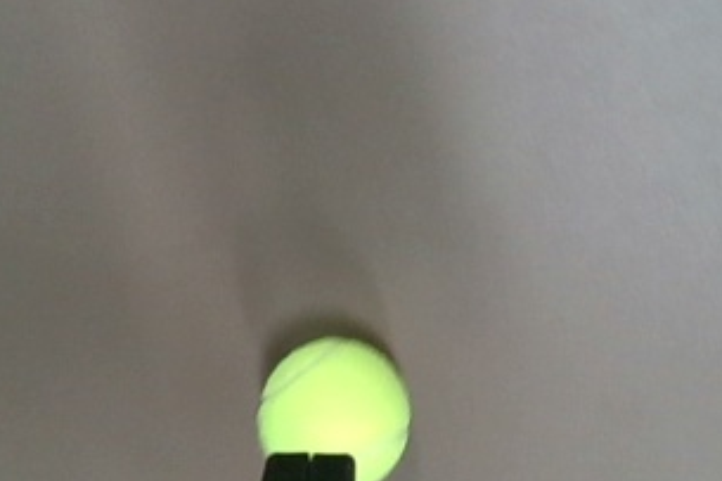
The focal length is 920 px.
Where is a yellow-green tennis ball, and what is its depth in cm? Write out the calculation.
Location: (334, 399)
Endpoints: (271, 379), (406, 436)
Apparent size = sqrt((406 - 271)^2 + (436 - 379)^2) = 147 px
Actual size ≈ 6.0 cm
Depth = focal length * actual size / apparent size = 920 * 6.0 / 147 = 37.6 cm
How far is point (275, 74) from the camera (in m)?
0.405
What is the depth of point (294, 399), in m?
0.364
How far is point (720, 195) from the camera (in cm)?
38.6
